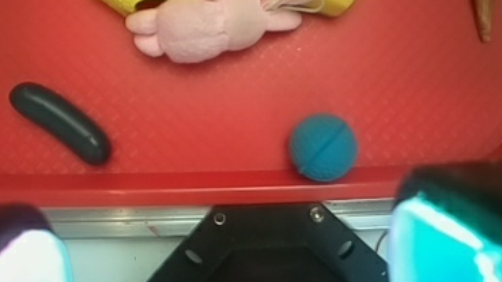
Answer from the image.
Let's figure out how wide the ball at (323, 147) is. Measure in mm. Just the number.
40
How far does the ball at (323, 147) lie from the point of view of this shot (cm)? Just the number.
26.6
